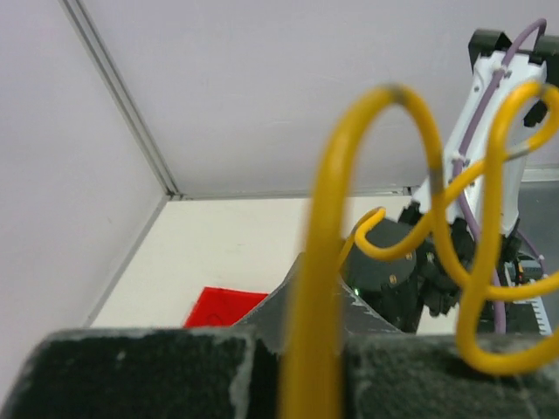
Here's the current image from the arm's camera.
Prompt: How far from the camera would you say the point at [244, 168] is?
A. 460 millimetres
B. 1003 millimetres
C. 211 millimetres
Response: B. 1003 millimetres

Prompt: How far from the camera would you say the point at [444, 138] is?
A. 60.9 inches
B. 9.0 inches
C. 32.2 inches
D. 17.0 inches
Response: C. 32.2 inches

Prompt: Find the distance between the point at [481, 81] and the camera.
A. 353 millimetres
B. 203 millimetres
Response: A. 353 millimetres

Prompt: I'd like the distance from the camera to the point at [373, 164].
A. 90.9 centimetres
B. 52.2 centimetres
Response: A. 90.9 centimetres

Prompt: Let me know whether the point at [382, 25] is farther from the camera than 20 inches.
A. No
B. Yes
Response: B. Yes

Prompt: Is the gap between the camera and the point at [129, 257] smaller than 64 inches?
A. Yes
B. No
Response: A. Yes

